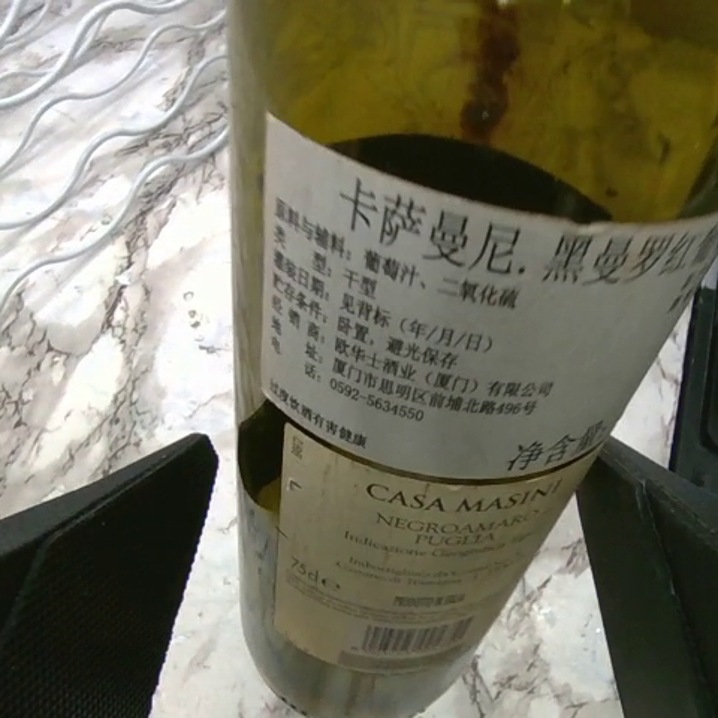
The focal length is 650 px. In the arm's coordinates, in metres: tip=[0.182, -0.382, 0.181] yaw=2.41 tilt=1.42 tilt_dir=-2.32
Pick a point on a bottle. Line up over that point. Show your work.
Bottle: pixel (503, 153)
Where the gripper would land: (391, 448)
Offset right in the picture ≈ 0.005 m
Offset up in the picture ≈ -0.009 m, ignoring height (the point only appears above the landing spot because of the viewpoint)
Picture right, in the arm's axes = (cos(yaw), sin(yaw)) = (cos(2.41), sin(2.41)) = (-0.744, 0.668)
Picture up, in the arm's axes = (-sin(yaw), cos(yaw)) = (-0.668, -0.744)
Move = offset right · picture right + offset up · picture up = 0.005 · (-0.744, 0.668) + (-0.009) · (-0.668, -0.744) = (0.002, 0.010) m
Goal = tip + move = (0.182, -0.382) + (0.002, 0.010) = (0.184, -0.372) m
Length of the move = √(0.002² + 0.010²) = 0.010 m
Already lined up (within 0.02 m)? 0.010 < 0.02, so yes
